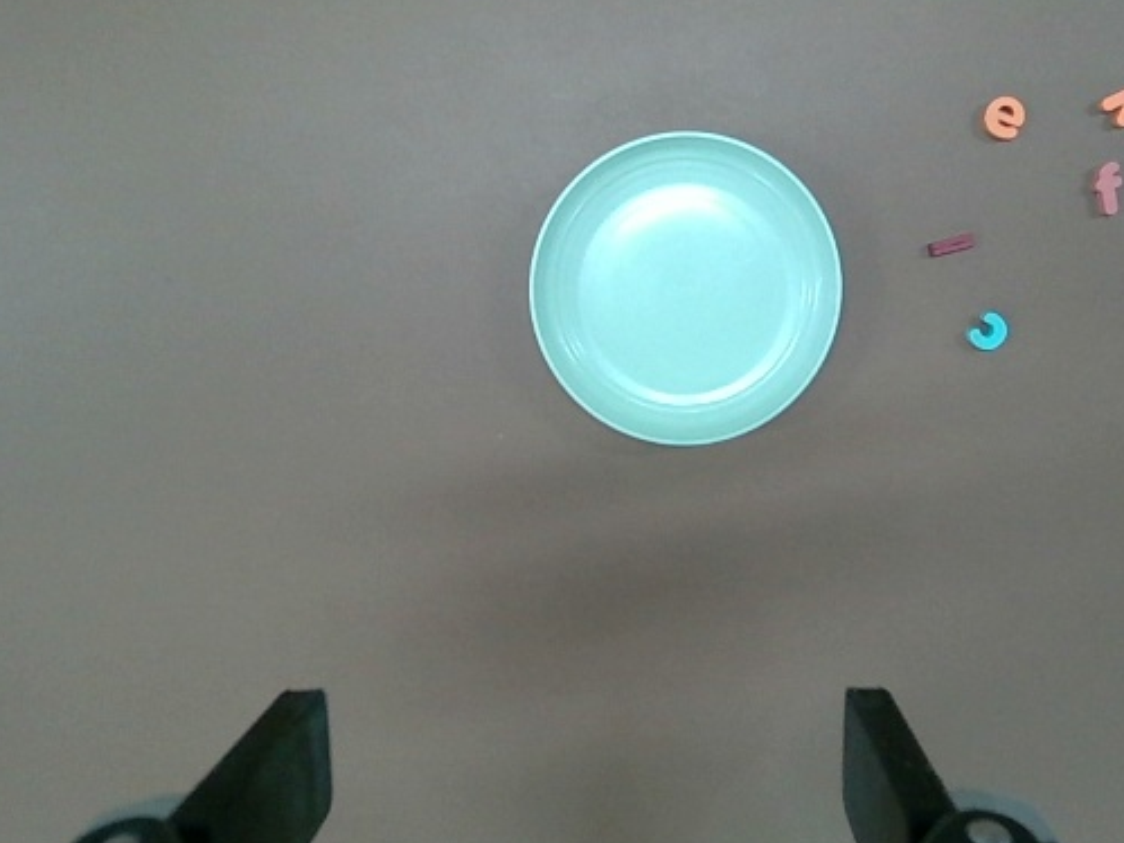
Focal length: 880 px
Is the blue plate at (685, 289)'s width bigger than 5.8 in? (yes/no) Yes
